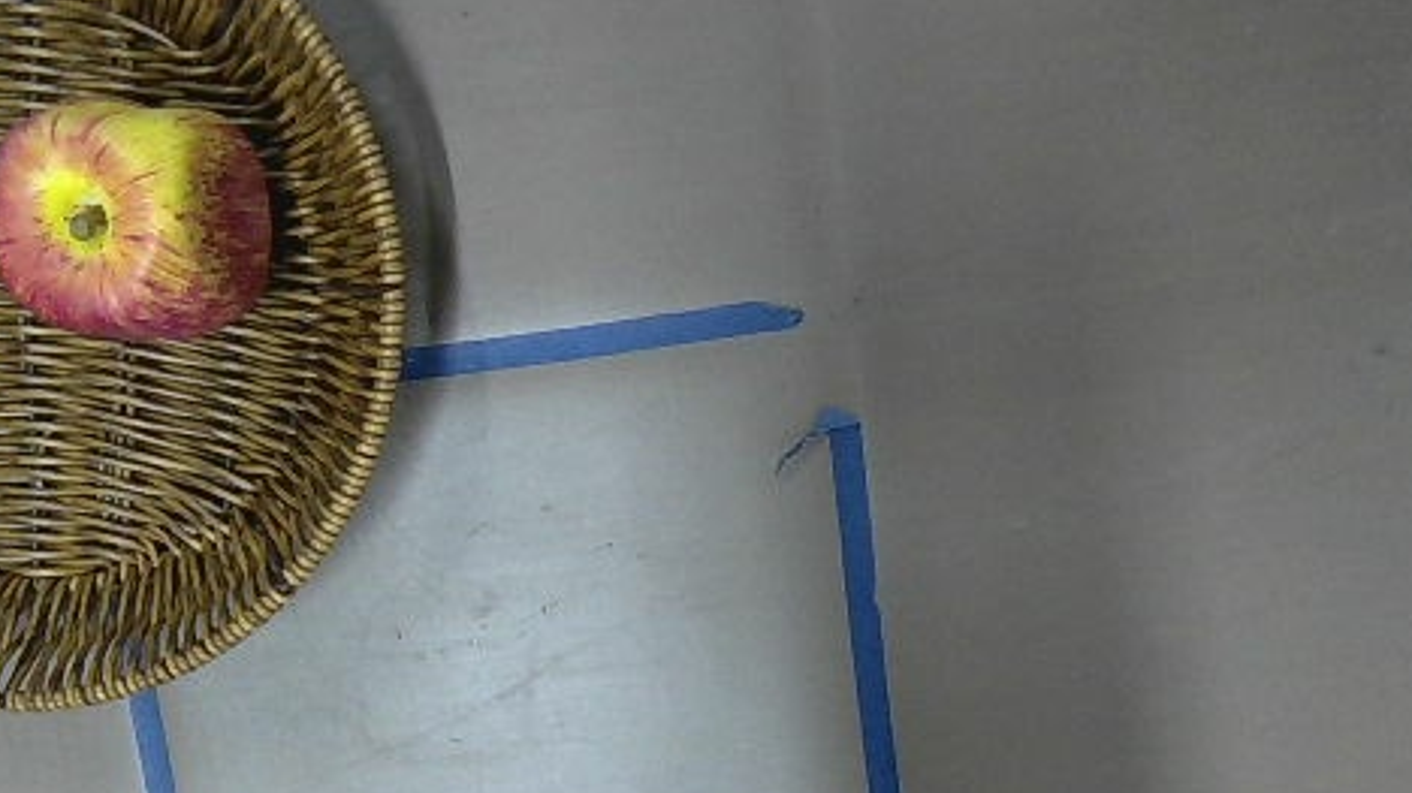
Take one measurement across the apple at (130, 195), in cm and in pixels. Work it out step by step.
Physical span ≈ 6.0 cm
Edges: (121, 338), (137, 106)
Span in pixels = √((137 − 121)² + (338 − 106)²) = 233 px
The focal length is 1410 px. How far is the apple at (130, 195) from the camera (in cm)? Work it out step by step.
Distance from the camera = focal length × physical span ÷ span in pixels = 1410 × 6.0 ÷ 233 = 36.3 cm
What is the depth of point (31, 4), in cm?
41.4
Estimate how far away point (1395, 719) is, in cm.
43.8
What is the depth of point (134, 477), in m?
0.443
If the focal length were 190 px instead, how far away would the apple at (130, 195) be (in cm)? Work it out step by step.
Distance from the camera = focal length × physical span ÷ span in pixels = 190 × 6.0 ÷ 233 = 4.9 cm
